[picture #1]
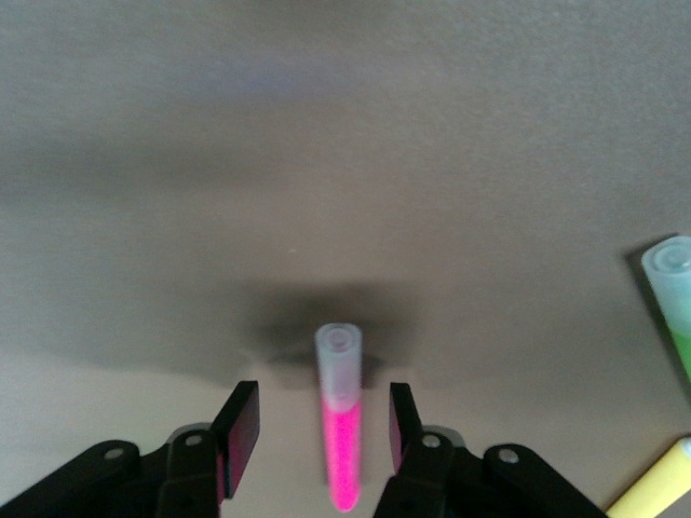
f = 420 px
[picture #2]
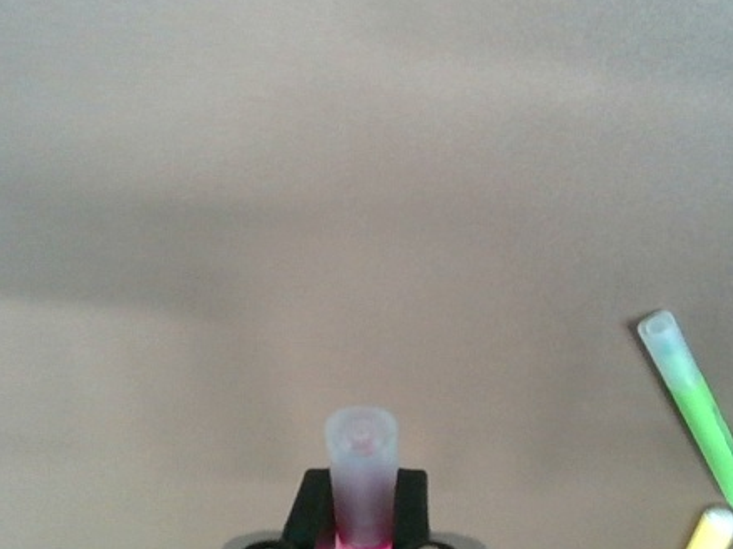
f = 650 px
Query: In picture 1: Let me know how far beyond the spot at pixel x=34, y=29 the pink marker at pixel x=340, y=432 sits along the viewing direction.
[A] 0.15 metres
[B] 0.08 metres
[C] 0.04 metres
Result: [B] 0.08 metres
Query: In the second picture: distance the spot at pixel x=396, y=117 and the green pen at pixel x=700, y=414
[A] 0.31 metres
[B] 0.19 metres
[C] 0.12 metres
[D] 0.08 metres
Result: [B] 0.19 metres
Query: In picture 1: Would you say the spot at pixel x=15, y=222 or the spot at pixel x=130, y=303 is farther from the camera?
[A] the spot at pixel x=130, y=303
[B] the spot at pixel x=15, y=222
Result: [A] the spot at pixel x=130, y=303
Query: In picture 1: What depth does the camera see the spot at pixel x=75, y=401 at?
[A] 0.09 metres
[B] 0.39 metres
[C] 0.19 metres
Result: [C] 0.19 metres
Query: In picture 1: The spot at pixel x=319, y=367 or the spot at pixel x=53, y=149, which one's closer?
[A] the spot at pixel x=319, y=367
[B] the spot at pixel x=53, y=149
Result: [B] the spot at pixel x=53, y=149
